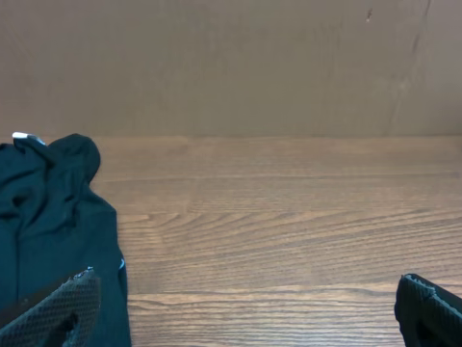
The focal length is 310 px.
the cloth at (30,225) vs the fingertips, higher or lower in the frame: higher
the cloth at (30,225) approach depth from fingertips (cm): 18.2
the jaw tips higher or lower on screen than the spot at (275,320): higher
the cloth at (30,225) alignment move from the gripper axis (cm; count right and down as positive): -21.8, 10.8
